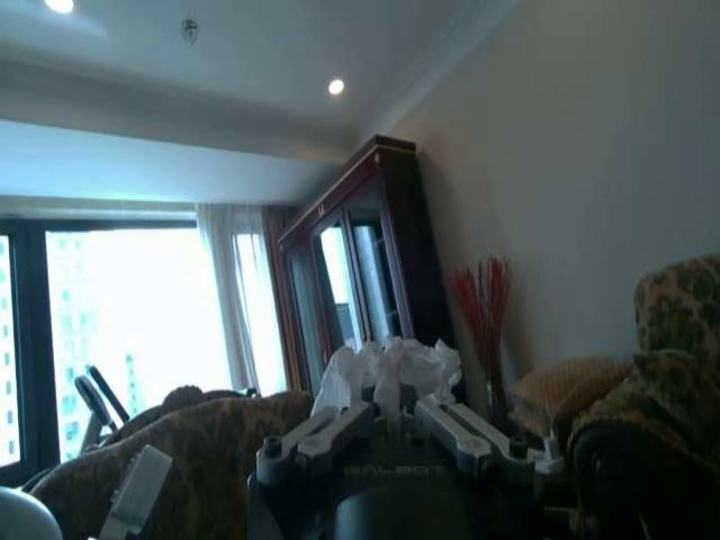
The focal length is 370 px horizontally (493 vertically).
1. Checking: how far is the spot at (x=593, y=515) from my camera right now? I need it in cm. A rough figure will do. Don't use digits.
One hundred eighteen centimetres.
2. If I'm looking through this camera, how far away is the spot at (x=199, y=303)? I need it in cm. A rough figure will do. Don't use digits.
Three hundred fifty centimetres.
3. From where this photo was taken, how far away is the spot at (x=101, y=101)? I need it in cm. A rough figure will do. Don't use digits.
Two hundred eighteen centimetres.
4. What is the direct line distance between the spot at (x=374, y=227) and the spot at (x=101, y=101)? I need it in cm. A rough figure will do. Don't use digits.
One hundred eighty-three centimetres.
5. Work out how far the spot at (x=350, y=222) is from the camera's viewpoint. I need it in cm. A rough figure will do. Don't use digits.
Two hundred ninety-six centimetres.
